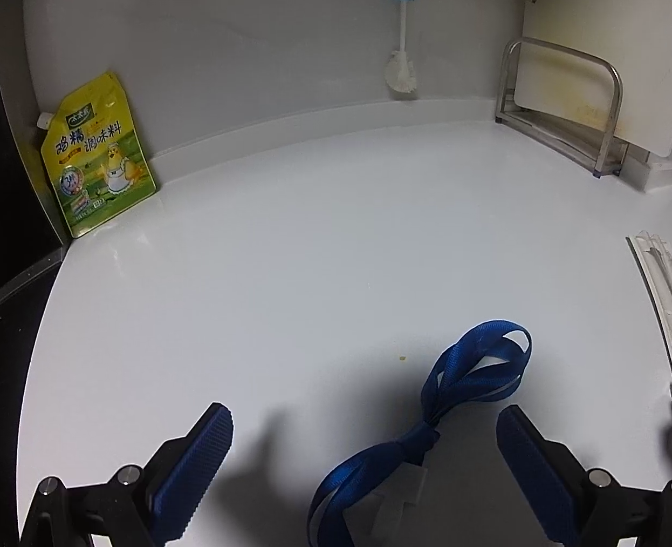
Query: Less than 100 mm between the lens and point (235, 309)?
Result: no
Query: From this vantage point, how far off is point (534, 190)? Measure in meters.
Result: 0.30
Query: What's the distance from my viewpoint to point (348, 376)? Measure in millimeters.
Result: 161
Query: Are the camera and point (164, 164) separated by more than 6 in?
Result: yes
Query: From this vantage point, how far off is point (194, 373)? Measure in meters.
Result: 0.17
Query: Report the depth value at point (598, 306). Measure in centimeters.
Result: 18
